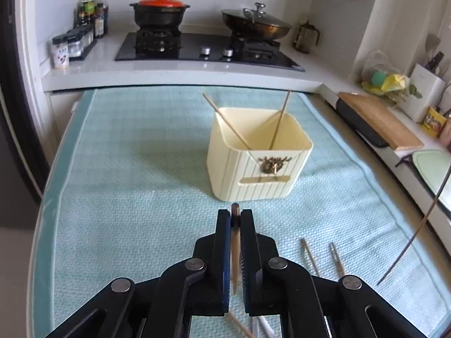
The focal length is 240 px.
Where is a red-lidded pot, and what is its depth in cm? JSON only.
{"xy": [160, 10], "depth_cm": 74.6}
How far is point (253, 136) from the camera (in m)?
0.478
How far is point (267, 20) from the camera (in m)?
0.871
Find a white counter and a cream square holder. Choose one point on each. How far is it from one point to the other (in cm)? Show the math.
White counter: at (173, 70), depth ≈ 69.6 cm
Cream square holder: at (259, 155), depth ≈ 36.8 cm
Difference across the image ≈ 34.8 cm
Depth difference = 69.6 - 36.8 = 32.8 cm
Total distance = √(difference across the image² + depth difference²) = √(34.8² + 32.8²) = 47.8 cm
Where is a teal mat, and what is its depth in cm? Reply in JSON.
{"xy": [126, 194], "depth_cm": 39.8}
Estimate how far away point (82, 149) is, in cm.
45.7
